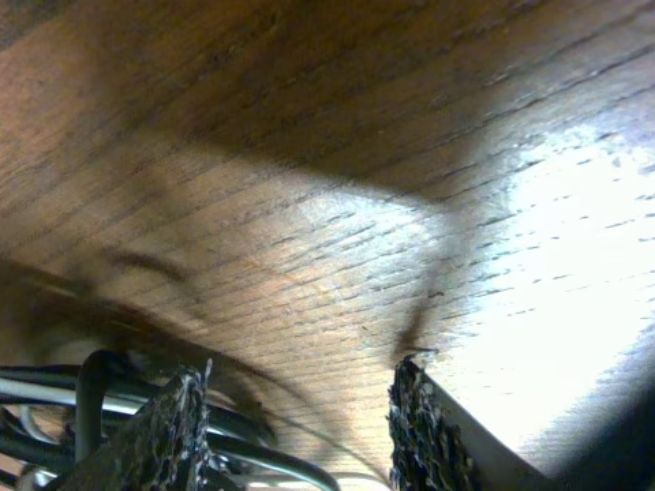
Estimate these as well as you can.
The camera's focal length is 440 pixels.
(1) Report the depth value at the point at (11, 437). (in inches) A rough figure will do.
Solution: 6 inches
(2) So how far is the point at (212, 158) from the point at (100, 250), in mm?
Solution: 38 millimetres
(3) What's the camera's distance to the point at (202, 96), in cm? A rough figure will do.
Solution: 6 centimetres
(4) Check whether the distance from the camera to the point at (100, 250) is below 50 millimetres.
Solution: No
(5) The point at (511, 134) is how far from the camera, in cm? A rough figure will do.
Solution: 6 centimetres
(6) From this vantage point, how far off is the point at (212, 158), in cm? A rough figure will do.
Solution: 7 centimetres
